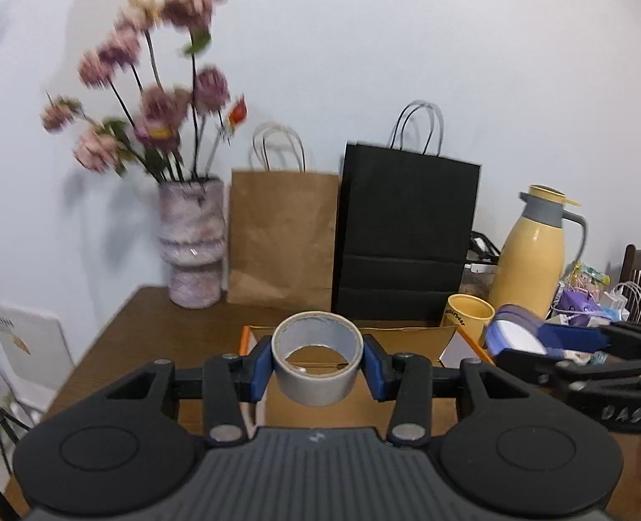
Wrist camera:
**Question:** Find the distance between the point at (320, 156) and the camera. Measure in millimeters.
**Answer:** 593 millimeters

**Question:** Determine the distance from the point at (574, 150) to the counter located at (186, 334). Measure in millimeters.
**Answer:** 1052 millimeters

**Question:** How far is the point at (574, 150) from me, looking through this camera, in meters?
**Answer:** 0.623 meters

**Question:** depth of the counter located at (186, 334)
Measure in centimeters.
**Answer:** 48.6 centimeters

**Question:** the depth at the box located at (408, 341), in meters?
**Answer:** 0.454 meters

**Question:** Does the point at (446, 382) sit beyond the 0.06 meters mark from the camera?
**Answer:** yep

